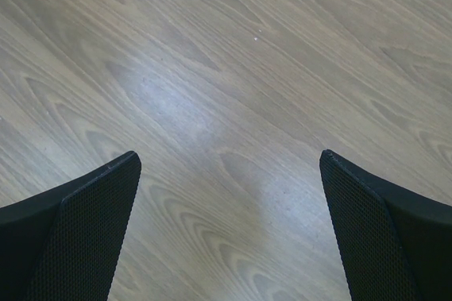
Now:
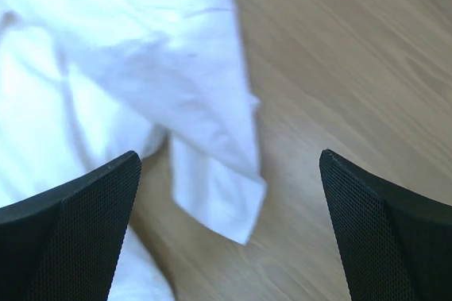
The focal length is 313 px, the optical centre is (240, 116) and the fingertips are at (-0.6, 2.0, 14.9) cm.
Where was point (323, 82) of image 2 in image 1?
[306, 126]
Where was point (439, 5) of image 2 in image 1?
[392, 56]
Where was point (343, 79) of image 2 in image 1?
[322, 123]
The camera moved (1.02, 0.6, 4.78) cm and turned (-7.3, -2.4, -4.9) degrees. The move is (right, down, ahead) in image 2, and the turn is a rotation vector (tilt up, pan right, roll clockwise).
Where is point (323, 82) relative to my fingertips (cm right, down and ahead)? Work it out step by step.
Match in image 1: (306, 126)
Lens distortion: small, but the point shifts too little to triangulate reliably
Estimated depth ≈ 26.9 cm
Right of the camera = (x − centre x) × depth / focal length = (323 − 240) × 26.9 / 313 = 7.1 cm
Down from the camera = (y − centre y) × depth / focal length = (82 − 116) × 26.9 / 313 = -2.9 cm
Offset = (right, down, depth) − fingertips = (7.1, -2.9, 26.9) − (-0.6, 2.0, 14.9) = (7.7, -4.9, 12.0) cm
Would the fingertips close on that exact spot? no
